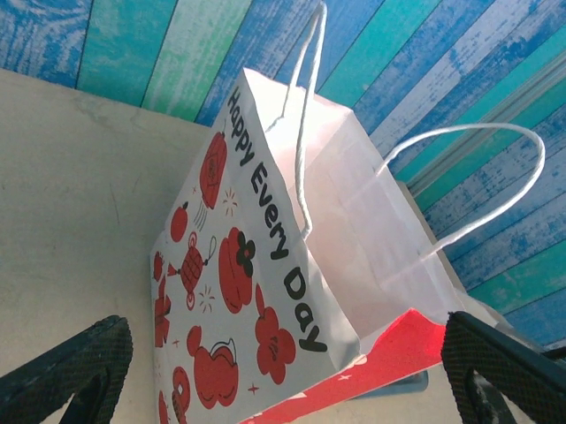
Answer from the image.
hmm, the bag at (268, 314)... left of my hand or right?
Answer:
left
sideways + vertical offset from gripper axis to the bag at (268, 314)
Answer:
left: 1.0 cm, down: 6.5 cm
